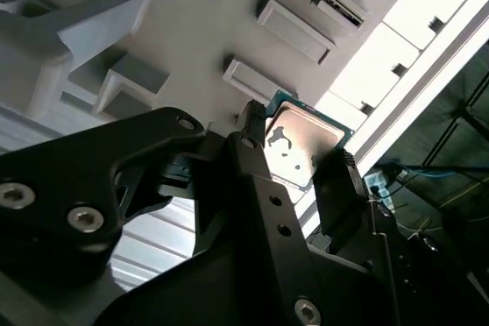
I'm curious how long the grey moulded fixture plate seen at column 274, row 17 is.
a: 11.5 cm
b: 24.5 cm
c: 5.4 cm
d: 52.0 cm
c

How wide does the hand have to open to take the grey moulded fixture plate seen at column 274, row 17?
1.8 cm.

depth of the grey moulded fixture plate seen at column 274, row 17
a: 23.4 cm
b: 11.4 cm
c: 47.9 cm
d: 5.5 cm
a

